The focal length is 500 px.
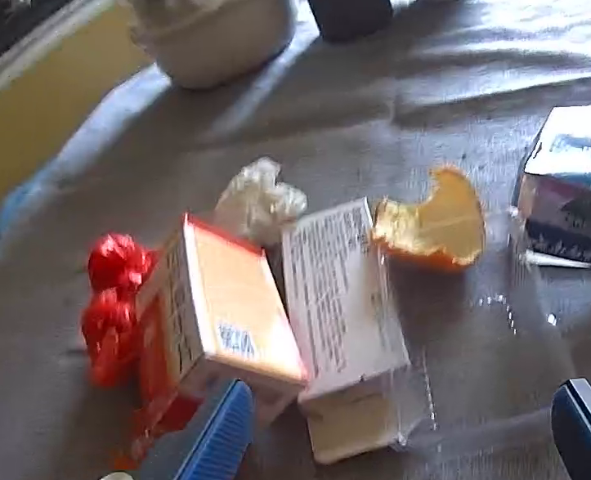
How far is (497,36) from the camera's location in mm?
346

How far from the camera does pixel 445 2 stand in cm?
42.8

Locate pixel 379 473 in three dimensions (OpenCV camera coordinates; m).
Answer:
(0.028, 0.085, 0.168)

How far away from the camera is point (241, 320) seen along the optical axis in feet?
0.611

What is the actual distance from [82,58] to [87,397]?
0.540m

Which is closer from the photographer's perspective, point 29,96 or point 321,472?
point 321,472

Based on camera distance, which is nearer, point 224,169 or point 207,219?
point 207,219

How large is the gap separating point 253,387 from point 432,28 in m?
0.347

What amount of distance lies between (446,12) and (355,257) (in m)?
0.304

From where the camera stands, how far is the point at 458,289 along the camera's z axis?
20.8 cm

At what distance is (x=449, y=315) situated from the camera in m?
0.201

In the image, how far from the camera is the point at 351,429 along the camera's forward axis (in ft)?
0.593

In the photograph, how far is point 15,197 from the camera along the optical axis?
19.52 inches

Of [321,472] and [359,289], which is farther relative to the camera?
[359,289]

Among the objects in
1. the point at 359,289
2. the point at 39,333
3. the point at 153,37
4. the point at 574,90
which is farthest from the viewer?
the point at 153,37

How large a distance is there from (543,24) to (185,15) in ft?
0.993

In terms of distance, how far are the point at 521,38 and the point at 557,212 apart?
225 mm

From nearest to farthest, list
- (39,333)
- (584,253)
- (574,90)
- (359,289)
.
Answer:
(584,253)
(359,289)
(574,90)
(39,333)

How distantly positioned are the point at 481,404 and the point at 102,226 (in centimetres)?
30.9

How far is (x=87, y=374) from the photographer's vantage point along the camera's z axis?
0.269 metres

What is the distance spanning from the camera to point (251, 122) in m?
0.389

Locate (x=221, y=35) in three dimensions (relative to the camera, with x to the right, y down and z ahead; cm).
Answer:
(-7.2, -18.2, 42.5)

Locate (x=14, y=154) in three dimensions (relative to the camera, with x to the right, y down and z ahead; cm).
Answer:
(-37.5, -10.9, 58.2)
